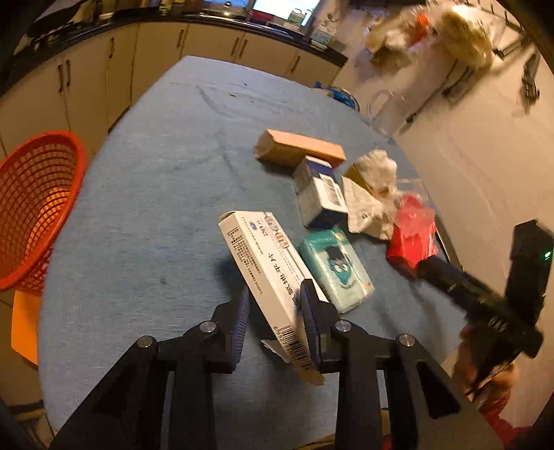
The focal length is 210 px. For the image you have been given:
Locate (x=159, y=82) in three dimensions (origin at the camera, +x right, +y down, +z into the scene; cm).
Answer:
(-20.4, -25.8, 26.2)

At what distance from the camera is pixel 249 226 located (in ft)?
0.413

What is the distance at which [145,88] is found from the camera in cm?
105.4

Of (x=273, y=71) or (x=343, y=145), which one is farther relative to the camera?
(x=273, y=71)

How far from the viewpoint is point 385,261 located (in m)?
0.242

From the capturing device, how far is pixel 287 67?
1.111 metres

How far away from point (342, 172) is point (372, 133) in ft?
1.081

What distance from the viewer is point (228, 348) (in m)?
0.068

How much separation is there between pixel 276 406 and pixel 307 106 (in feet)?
1.676

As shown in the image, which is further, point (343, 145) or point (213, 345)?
point (343, 145)

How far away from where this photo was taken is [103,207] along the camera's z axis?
0.135m

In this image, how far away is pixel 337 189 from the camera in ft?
0.719

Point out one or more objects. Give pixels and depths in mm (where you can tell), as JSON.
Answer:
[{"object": "teal tissue pack", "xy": [334, 268], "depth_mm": 177}, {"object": "white medicine carton", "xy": [263, 263], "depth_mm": 116}, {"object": "tan box", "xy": [300, 151], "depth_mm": 225}, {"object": "blue table", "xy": [156, 215], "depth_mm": 155}, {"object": "orange mesh basket", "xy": [31, 211]}, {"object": "blue-and-white box", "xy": [320, 197], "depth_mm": 198}]

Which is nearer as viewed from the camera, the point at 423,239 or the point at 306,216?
the point at 306,216

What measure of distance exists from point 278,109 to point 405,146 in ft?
2.109

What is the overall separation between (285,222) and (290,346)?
0.415 feet

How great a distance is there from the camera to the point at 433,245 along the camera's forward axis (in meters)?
0.256

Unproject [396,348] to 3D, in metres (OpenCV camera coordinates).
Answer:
(0.045, 0.044, 0.060)
